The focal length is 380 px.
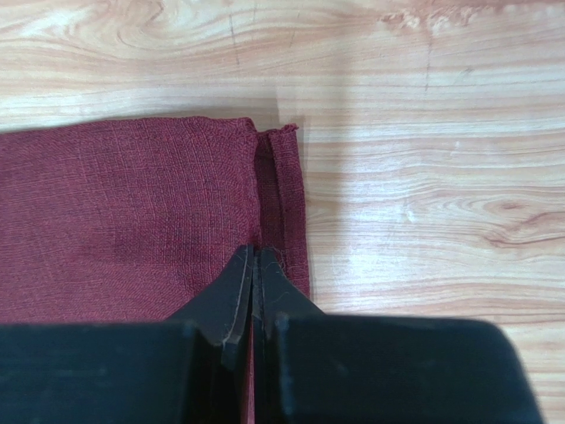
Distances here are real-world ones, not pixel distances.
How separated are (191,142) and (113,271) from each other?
73 mm

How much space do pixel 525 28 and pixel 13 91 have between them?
0.659 ft

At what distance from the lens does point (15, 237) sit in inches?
6.64

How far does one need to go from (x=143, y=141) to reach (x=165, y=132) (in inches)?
0.39

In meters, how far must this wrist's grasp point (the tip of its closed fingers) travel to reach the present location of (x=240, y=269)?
0.03

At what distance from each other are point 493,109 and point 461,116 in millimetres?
11

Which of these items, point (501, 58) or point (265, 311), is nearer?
point (265, 311)

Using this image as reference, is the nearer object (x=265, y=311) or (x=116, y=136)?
(x=265, y=311)

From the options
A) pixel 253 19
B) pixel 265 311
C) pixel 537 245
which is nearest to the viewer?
pixel 265 311

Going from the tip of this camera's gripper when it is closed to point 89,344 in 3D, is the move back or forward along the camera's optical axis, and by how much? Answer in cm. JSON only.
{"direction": "back", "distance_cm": 11.7}

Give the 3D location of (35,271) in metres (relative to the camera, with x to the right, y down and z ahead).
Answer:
(-0.119, 0.029, 0.173)

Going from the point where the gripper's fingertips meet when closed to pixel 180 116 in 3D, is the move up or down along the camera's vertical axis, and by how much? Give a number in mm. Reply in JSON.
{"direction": "up", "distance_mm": 56}

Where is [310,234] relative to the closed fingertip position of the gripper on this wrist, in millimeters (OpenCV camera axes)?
(24, -7, 16)

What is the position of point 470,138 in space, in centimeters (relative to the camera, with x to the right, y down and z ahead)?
(7.1, -2.8, 15.0)

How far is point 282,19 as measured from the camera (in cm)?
14.0

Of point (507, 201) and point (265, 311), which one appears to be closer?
point (265, 311)

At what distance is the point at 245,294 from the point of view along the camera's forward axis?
9.5 centimetres

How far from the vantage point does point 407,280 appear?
0.17m

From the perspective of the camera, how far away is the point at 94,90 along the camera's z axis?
15.2cm

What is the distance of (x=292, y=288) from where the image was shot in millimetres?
99

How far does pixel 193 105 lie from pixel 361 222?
84 millimetres

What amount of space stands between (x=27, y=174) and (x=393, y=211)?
0.16 m

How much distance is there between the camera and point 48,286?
17.6 cm

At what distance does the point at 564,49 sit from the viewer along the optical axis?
0.14 metres

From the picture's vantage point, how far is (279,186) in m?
0.15

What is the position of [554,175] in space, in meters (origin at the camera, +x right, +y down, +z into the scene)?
(0.104, -0.014, 0.153)

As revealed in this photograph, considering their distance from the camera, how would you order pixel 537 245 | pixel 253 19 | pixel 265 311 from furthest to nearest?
pixel 537 245, pixel 253 19, pixel 265 311
